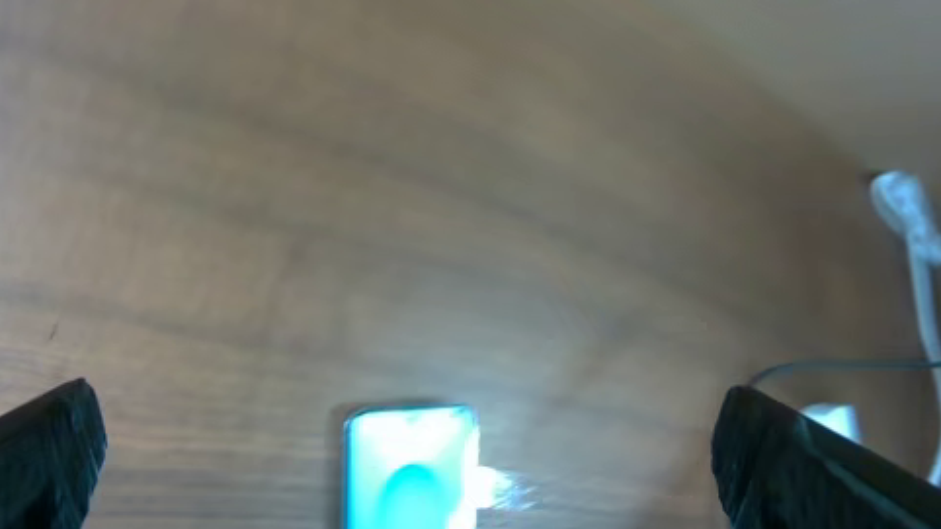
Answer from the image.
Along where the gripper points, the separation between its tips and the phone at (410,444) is 5.8 in.
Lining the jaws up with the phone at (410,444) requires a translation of 0.1 in left and 6.6 in down.
